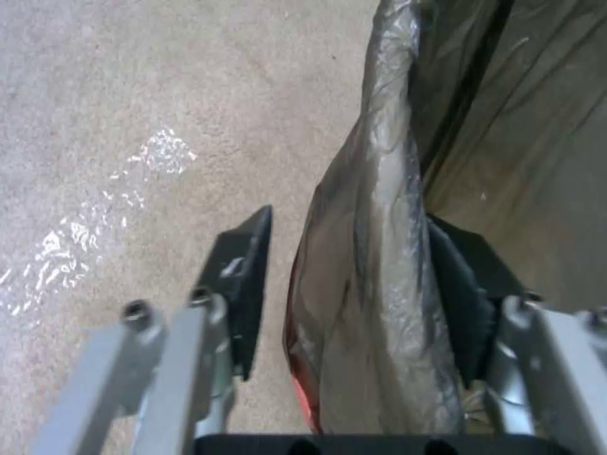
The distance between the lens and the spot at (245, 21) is 358 millimeters.
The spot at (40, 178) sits 255 millimeters from the camera.
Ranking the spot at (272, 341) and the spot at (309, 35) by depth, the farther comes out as the spot at (309, 35).
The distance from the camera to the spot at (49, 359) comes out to 223 millimeters.
